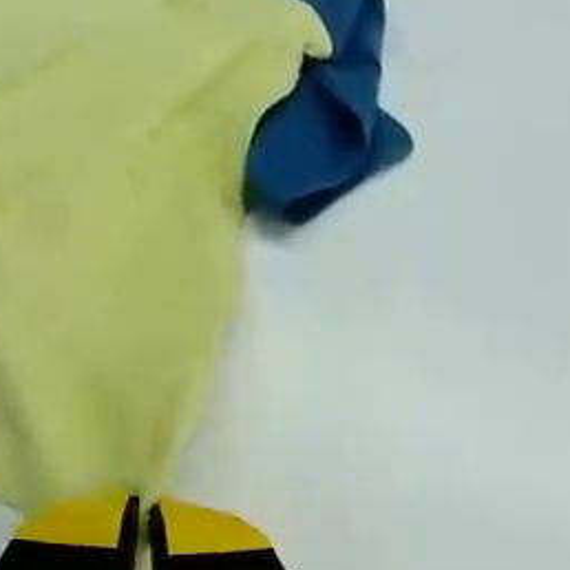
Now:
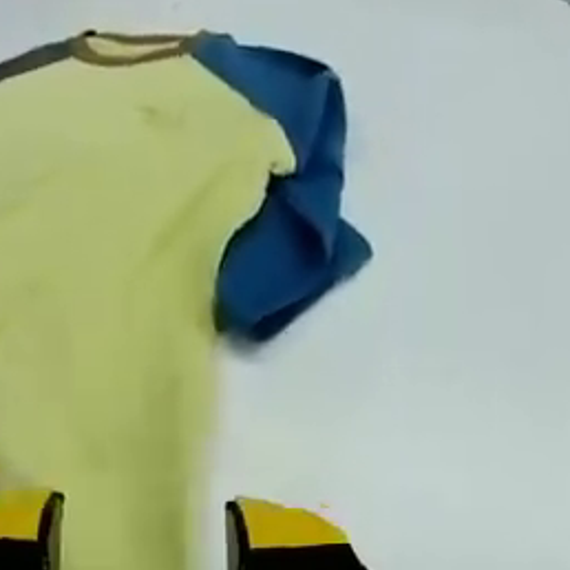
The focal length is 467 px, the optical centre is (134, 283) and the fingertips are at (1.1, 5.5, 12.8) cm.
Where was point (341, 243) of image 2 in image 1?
[380, 132]
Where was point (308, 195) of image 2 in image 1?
[344, 81]
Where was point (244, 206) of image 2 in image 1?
[275, 85]
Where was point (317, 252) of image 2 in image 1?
[355, 138]
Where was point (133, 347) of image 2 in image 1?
[148, 225]
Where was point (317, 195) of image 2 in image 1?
[354, 82]
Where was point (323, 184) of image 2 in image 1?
[360, 72]
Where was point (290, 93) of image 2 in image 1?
out of view
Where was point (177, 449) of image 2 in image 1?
[194, 337]
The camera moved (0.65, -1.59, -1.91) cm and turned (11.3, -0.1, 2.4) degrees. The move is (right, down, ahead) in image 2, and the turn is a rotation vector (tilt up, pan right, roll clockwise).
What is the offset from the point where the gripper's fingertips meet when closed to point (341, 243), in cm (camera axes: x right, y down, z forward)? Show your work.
Same point in image 1: (380, 132)
Lens distortion: too large to triangulate
Depth by eye ~ 20.9 cm
Right of the camera ~ 10.0 cm
Down from the camera ~ -1.9 cm
Offset = (right, down, depth) - fingertips = (10.0, -1.9, 20.9) - (1.1, 5.5, 12.8) = (8.9, -7.4, 8.1) cm
Between the fingers? no
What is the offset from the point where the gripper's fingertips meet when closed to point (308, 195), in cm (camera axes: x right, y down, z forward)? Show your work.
Same point in image 1: (344, 81)
Lens distortion: too large to triangulate
Depth by eye ~ 22.6 cm
Right of the camera ~ 8.9 cm
Down from the camera ~ -4.5 cm
Offset = (right, down, depth) - fingertips = (8.9, -4.5, 22.6) - (1.1, 5.5, 12.8) = (7.8, -10.0, 9.8) cm
Between the fingers? no
